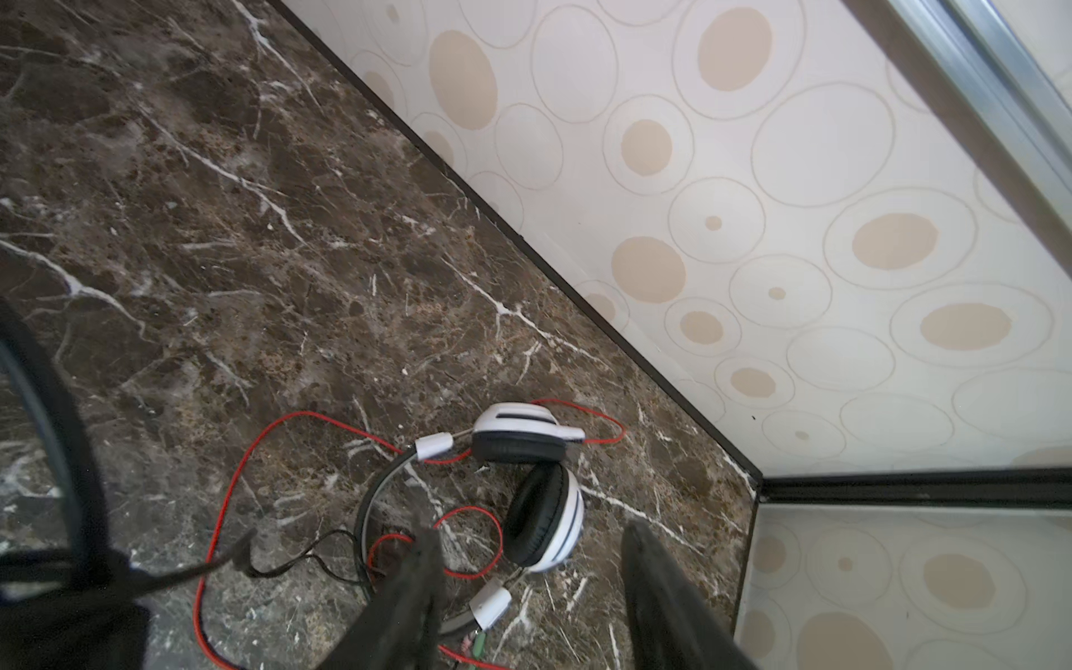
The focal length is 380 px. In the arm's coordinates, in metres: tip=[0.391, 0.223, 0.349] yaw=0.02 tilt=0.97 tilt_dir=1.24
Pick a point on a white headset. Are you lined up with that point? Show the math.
White headset: at (544, 522)
Spot straight below the gripper: (377, 517)
Gap right in the image ~ 0.134 m
Gap up in the image ~ -0.004 m
Image right, in the arm's axes = (cos(yaw), sin(yaw)) = (cos(0.02), sin(0.02)) = (1.000, 0.020)
Image up, in the arm's axes = (-sin(yaw), cos(yaw)) = (-0.020, 1.000)
Move = gap right * image right + gap up * image up = 0.134 * (1.000, 0.020) + (-0.004) * (-0.020, 1.000) = (0.134, -0.001) m
Target = tip + move = (0.391, 0.223) + (0.134, -0.001) = (0.525, 0.222) m
Length of the move = sqrt(0.134**2 + (-0.001)**2) = 0.134 m
Lined up (within 0.02 m)? 0.134 >= 0.02, so no
